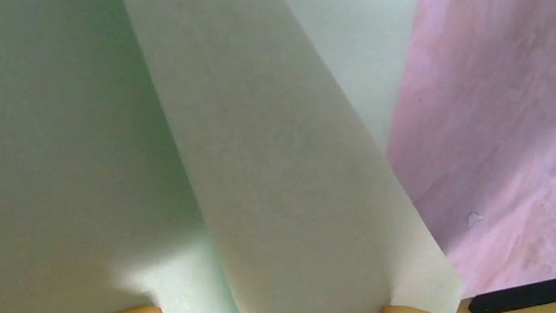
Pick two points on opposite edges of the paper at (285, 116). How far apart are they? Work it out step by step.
Real span ≈ 2.8 cm
Edge pixels: (180, 156), (343, 95)
Span in pixels = √((343 - 180)² + (156 - 95)²) = 174 px
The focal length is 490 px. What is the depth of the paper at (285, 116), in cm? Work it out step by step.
Distance = focal length · real span / span in pixels = 490 · 2.8 / 174 = 7.9 cm
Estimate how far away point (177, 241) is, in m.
0.09
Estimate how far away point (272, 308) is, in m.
0.09
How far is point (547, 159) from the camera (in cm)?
23.9
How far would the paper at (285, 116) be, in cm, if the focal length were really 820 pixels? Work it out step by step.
Distance = focal length · real span / span in pixels = 820 · 2.8 / 174 = 13.2 cm
